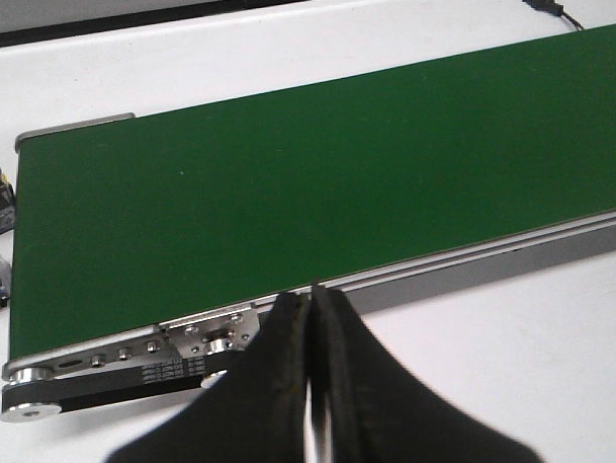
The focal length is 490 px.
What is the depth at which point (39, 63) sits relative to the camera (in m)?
0.46

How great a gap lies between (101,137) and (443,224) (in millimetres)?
228

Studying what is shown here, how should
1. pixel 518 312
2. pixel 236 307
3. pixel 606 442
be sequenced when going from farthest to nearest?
pixel 518 312 > pixel 606 442 > pixel 236 307

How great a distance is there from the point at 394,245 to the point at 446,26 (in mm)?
302

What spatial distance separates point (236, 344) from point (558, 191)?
219 mm

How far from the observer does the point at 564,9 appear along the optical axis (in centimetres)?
49.9

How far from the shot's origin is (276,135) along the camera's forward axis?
0.33m

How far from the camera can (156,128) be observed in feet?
1.09

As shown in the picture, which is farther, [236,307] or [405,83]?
[405,83]

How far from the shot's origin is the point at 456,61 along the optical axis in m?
0.36

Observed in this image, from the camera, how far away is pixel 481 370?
1.065 ft

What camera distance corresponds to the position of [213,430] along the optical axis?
0.06 metres

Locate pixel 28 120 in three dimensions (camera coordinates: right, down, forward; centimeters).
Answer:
(-23.9, -9.5, 42.4)

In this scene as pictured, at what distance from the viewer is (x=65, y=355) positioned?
0.26 metres

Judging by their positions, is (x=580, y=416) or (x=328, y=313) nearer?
(x=328, y=313)

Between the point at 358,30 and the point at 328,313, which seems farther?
the point at 358,30

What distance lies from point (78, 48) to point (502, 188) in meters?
0.40

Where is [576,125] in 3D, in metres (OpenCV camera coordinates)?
(0.180, -0.071, 0.333)

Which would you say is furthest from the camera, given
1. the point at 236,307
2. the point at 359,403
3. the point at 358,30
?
the point at 358,30

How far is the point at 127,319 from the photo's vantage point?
0.27 meters

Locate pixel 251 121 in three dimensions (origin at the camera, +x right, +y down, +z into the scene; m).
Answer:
(-0.039, -0.075, 0.336)

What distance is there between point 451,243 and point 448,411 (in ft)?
0.76

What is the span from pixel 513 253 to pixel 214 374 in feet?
0.72
